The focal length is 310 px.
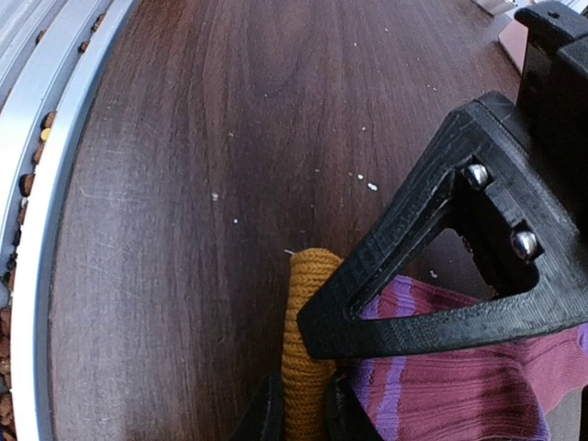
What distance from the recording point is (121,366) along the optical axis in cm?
8.0

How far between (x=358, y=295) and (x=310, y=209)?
5.1 centimetres

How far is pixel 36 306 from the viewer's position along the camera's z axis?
0.07 m

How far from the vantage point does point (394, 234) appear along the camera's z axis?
7.7 centimetres

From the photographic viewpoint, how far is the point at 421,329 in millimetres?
65

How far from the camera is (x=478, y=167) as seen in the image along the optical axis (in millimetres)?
66

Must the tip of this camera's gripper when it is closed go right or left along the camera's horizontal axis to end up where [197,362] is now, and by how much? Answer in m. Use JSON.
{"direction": "left", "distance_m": 0.034}

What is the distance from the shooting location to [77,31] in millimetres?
109

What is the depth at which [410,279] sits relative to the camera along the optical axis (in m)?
0.12

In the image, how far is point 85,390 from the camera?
0.07 meters

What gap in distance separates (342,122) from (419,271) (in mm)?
79

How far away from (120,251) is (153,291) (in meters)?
0.02

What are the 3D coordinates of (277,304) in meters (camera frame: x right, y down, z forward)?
(-0.008, 0.030, 0.106)

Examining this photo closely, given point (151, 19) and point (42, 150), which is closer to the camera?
point (42, 150)

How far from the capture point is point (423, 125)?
170 mm

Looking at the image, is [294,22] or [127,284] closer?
[127,284]

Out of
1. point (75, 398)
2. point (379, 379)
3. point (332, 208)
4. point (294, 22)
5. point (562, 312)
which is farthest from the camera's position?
point (294, 22)

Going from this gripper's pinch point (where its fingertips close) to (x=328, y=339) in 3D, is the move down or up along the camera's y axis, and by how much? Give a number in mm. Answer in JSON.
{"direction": "up", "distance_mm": 22}

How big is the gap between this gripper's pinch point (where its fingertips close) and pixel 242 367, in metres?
0.02

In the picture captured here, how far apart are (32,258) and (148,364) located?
0.05 meters

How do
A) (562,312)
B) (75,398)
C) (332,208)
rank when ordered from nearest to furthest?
(562,312)
(75,398)
(332,208)

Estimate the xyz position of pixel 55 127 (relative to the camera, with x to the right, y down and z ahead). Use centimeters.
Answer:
(-9.7, -3.6, 9.4)

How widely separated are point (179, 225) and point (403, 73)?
0.17 m

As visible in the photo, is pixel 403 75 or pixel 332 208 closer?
pixel 332 208

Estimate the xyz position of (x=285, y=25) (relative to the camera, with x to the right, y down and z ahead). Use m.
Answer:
(-0.008, -0.113, 0.159)

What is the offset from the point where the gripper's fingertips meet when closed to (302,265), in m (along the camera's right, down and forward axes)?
(0.000, -0.040, 0.002)

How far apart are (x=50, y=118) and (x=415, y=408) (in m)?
0.19
